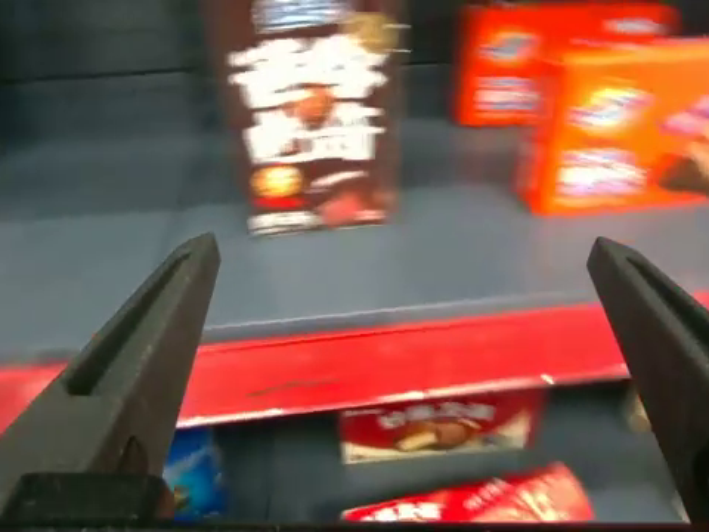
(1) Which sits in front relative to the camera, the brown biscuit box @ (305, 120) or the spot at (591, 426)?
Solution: brown biscuit box @ (305, 120)
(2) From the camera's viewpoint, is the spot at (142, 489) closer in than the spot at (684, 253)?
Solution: yes
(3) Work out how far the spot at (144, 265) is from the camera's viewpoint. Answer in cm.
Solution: 29.9
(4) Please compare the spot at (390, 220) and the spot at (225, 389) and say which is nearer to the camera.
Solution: spot at (225, 389)
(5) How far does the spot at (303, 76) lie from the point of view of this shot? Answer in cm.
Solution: 28.0
